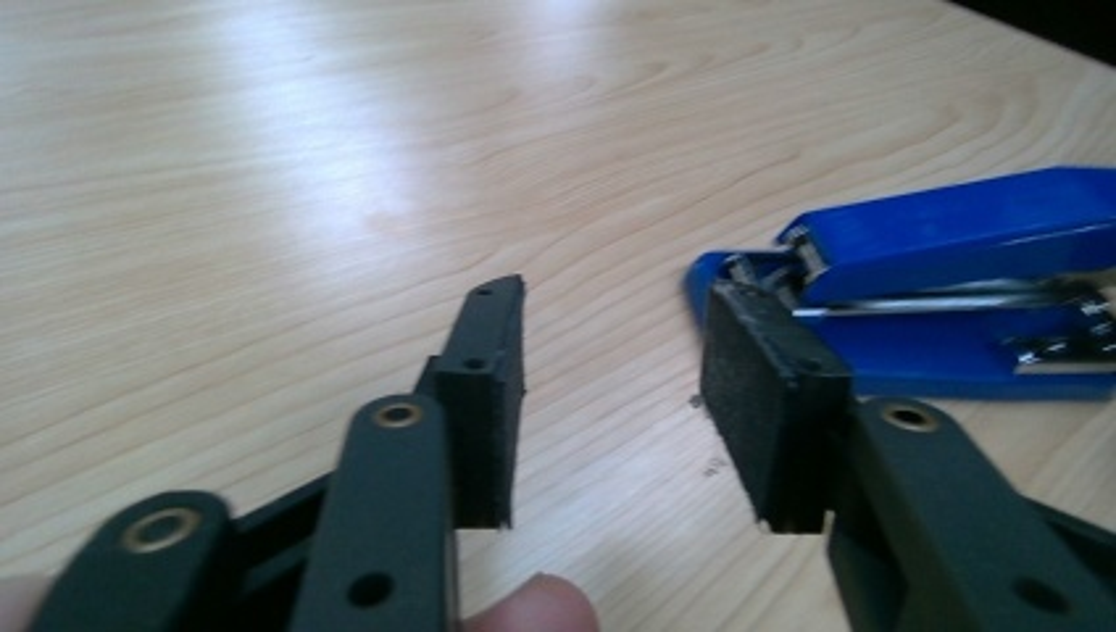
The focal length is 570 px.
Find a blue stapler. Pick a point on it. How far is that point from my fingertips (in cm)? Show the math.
Where the fingertips would meet: at (606, 354), depth ≈ 11.4 cm
Blue stapler: at (935, 280), depth ≈ 15.0 cm
Ahead = object depth - fingertip depth = 15.0 - 11.4 = 3.6 cm
Right of the fingertips ≈ 9.0 cm
Down from the fingertips ≈ -1.7 cm
Total distance = √(ahead² + right² + down²) = √(3.6² + 9.0² + (-1.7)²) = 9.8 cm
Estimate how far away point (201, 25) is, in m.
0.266
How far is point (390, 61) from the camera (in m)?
0.265
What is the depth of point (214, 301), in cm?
15.6
